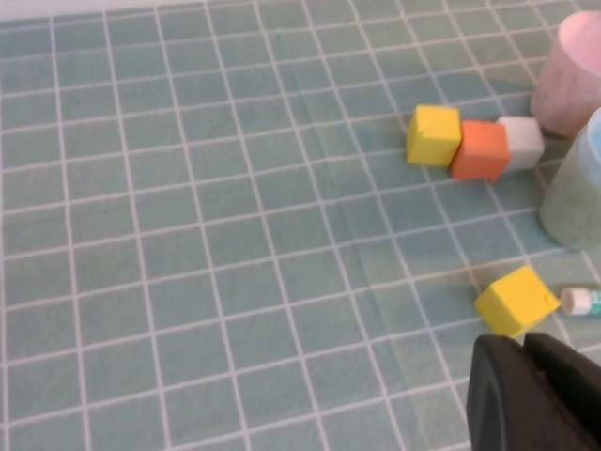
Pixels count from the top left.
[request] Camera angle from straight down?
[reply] Approx. 31 deg
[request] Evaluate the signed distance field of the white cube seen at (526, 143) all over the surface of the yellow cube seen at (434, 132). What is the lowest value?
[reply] Approx. 0.04 metres
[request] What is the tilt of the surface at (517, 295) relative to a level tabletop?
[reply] Approx. 1 deg
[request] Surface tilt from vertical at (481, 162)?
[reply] Approx. 1 deg
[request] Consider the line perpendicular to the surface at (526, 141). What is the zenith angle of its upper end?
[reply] Approx. 5 deg
